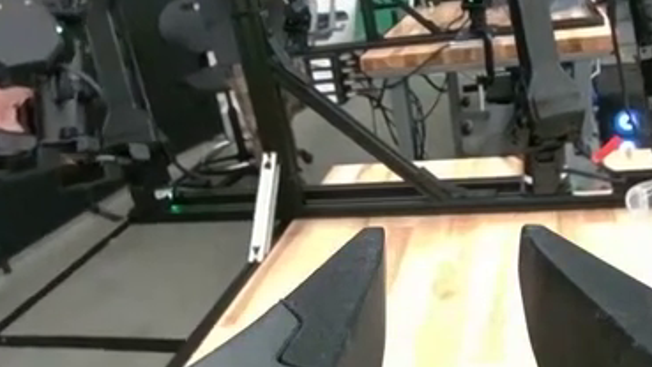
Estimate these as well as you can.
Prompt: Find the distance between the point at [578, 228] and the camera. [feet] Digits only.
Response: 2.2

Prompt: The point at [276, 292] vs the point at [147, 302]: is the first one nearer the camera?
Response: Yep

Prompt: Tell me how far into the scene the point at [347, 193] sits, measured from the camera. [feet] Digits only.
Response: 2.8

